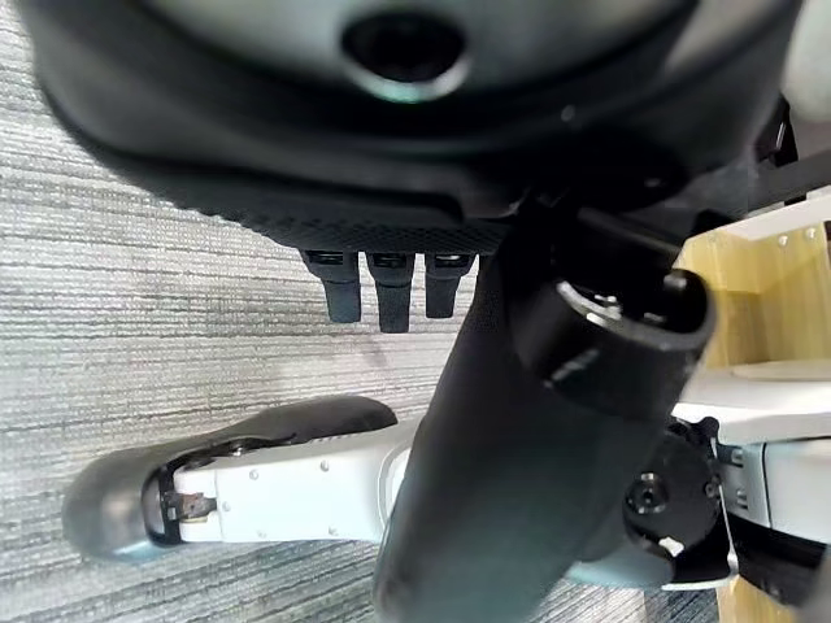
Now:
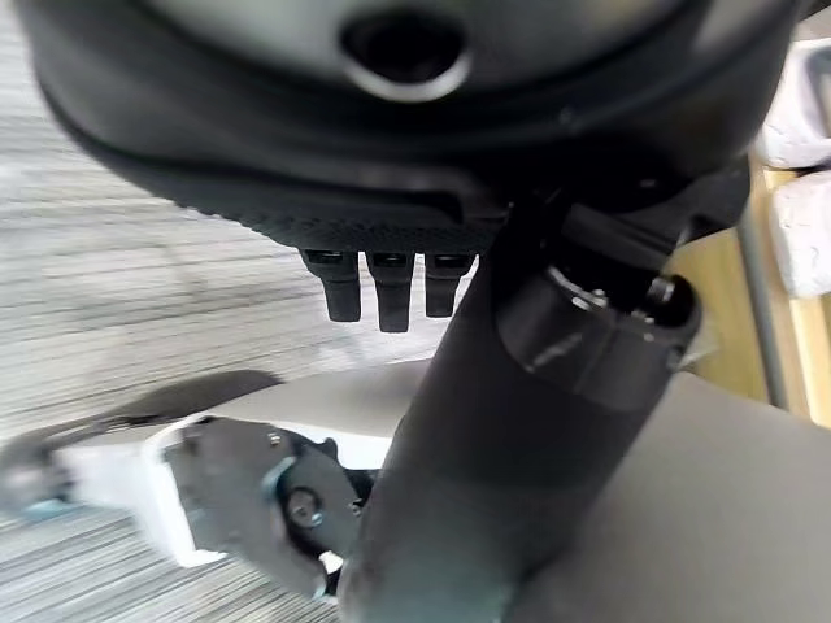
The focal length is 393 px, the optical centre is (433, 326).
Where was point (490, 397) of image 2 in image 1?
on the gripper
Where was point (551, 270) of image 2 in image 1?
on the gripper
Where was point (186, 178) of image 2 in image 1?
on the gripper
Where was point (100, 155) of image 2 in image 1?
on the gripper
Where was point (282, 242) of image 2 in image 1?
on the gripper
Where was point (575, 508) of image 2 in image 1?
on the gripper
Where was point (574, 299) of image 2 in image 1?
moved
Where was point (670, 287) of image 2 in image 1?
on the gripper
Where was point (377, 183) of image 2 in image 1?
on the gripper
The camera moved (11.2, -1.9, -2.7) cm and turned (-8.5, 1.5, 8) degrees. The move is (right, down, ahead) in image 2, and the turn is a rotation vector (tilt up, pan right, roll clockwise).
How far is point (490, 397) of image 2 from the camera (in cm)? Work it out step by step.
In image 1: it moves with the camera, so can't triangulate
Depth by eye ~ 6.2 cm
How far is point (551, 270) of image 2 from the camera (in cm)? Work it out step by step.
In image 1: it moves with the camera, so can't triangulate
Depth by eye ~ 5.3 cm
